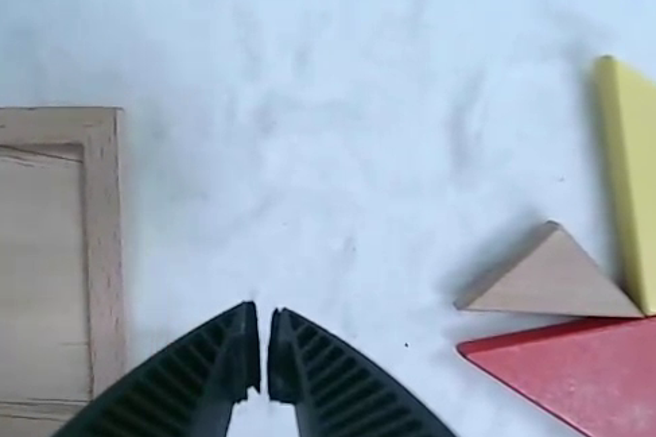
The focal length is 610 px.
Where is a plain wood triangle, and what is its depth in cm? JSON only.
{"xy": [551, 278], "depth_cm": 15.6}
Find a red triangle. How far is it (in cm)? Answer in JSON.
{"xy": [622, 382], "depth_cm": 16.0}
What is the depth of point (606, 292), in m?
0.16
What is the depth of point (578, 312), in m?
0.16
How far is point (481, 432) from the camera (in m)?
0.17
